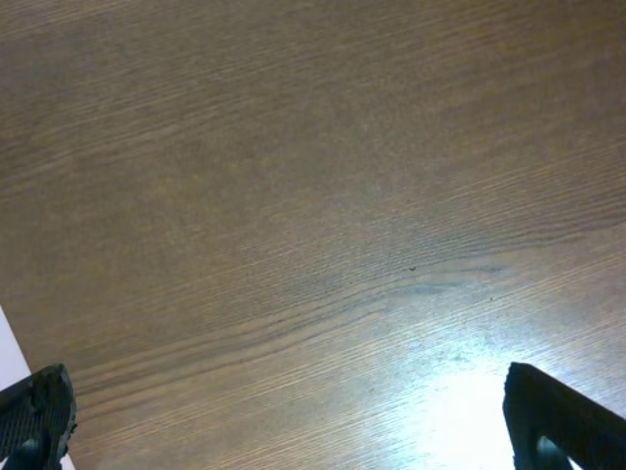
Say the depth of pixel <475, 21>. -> 34.0 cm
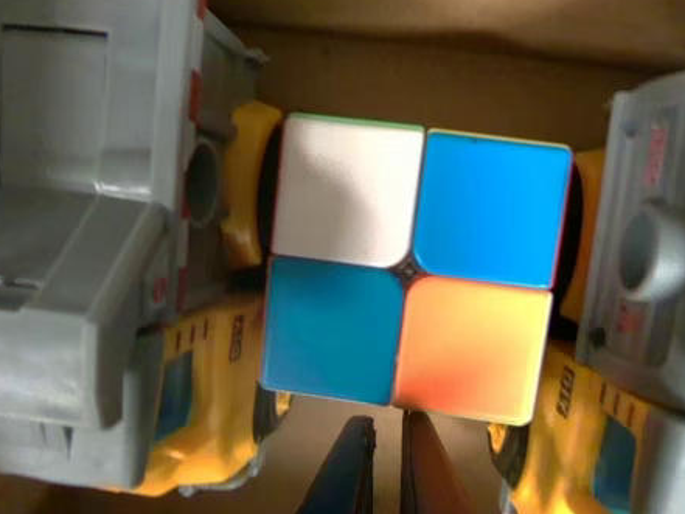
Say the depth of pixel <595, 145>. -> 12.9 cm
